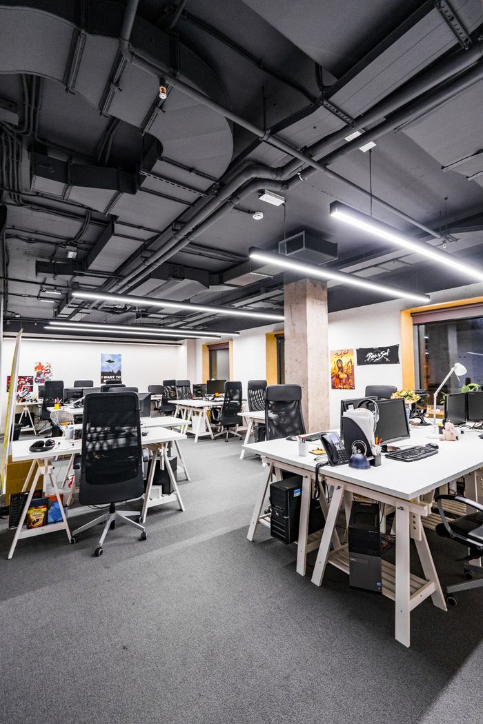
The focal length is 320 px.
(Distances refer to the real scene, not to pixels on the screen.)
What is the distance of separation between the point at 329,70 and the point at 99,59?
1.43 metres

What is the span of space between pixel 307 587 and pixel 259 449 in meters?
1.04

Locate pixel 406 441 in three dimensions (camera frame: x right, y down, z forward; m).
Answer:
(1.58, 0.76, 3.12)

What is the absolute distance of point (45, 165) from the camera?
10.3 ft

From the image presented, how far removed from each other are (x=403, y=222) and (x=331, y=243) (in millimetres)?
1033

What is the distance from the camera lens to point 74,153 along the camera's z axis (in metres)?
3.30

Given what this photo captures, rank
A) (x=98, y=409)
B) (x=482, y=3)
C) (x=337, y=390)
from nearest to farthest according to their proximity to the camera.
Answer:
(x=482, y=3) < (x=98, y=409) < (x=337, y=390)

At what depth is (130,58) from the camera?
1.86 metres

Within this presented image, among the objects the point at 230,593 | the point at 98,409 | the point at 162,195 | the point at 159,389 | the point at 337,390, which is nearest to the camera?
the point at 230,593

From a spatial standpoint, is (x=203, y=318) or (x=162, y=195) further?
(x=203, y=318)

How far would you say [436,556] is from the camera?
2.66 meters

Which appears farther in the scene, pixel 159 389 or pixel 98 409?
pixel 159 389

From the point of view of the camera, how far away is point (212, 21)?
204 cm

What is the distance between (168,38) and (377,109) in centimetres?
142

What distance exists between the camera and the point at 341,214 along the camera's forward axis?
2744 mm

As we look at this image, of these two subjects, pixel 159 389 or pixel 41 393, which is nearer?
pixel 41 393

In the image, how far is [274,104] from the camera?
2.59 meters

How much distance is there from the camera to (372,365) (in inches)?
262

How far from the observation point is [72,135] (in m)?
3.05

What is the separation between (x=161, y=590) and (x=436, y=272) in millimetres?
6182

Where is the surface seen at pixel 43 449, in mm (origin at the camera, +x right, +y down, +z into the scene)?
(-1870, 826, 3074)

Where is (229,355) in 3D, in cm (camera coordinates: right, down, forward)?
(-43, -23, 1155)

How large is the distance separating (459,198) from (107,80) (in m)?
4.01
